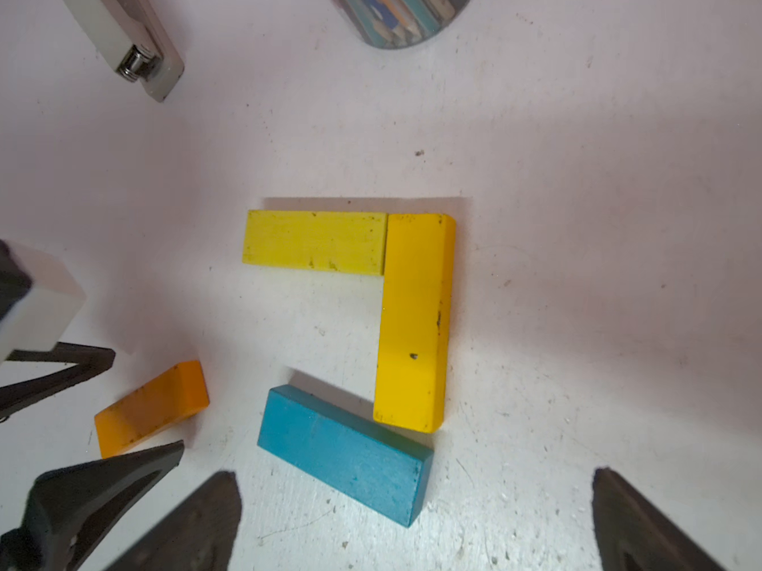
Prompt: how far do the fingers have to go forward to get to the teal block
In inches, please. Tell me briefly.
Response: 2.6 inches more.

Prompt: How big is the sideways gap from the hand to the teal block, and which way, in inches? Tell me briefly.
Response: Best guess: 1.6 inches left.

